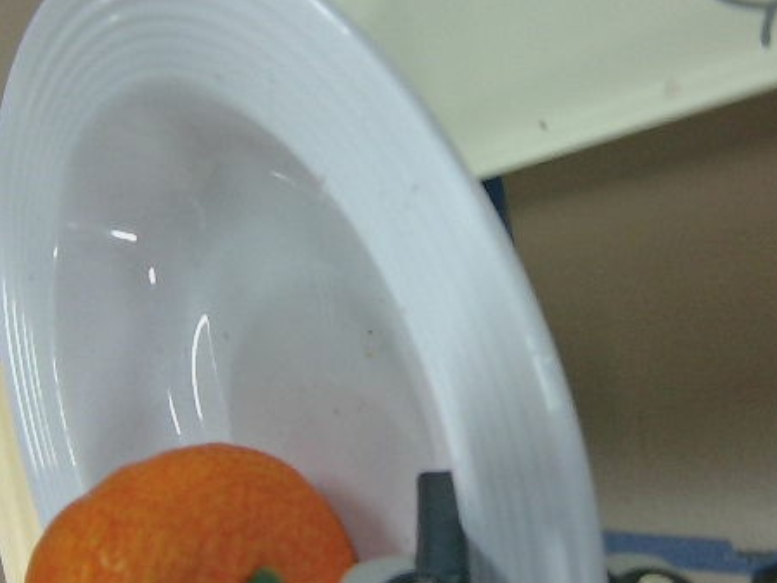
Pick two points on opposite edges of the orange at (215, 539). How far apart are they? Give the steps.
Physical size ≈ 6.4 cm
Endpoints: (27, 575), (337, 517)
Apparent size = sqrt((337 - 27)^2 + (575 - 517)^2) = 315 px
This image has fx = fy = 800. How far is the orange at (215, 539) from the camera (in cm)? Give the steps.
Distance = focal length * physical size / apparent size = 800 * 6.4 / 315 = 16.3 cm
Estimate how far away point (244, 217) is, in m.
0.188
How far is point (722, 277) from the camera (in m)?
0.218
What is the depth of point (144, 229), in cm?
20.7
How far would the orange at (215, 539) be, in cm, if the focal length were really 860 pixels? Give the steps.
Distance = focal length * physical size / apparent size = 860 * 6.4 / 315 = 17.5 cm
